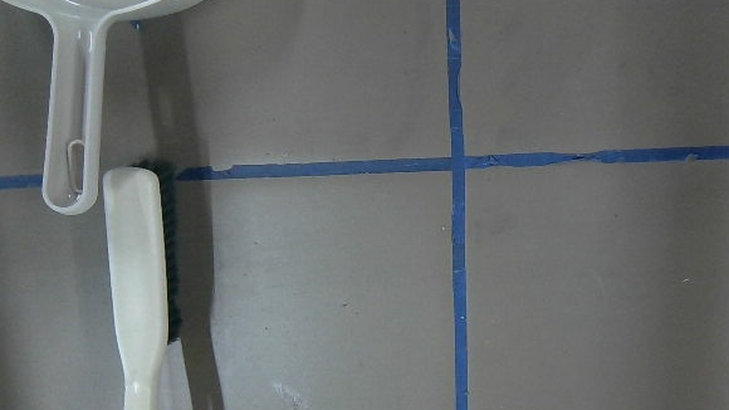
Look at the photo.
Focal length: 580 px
**Question:** is the dustpan handle at pixel (79, 42) thinner than 5.5 cm across
Return a boolean.
**Answer:** True

**Question:** How long is the dustpan handle at pixel (79, 42) from one end to the other (cm)? Number only.
**Answer:** 13.3

**Question:** From this vantage point, how far off is the dustpan handle at pixel (79, 42) (cm)? Number only.
**Answer:** 38.6

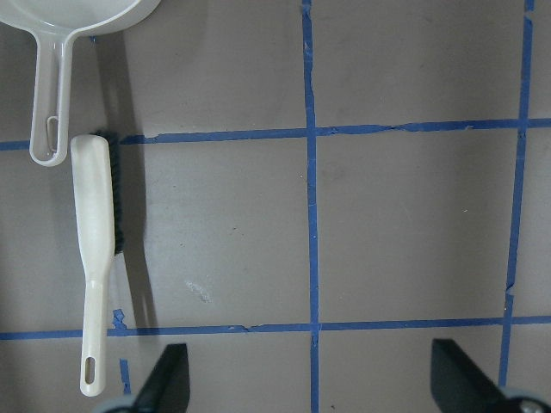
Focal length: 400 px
**Question:** From this vantage point, how far off is the dustpan handle at pixel (54, 55) (cm)? Number only.
**Answer:** 38.9

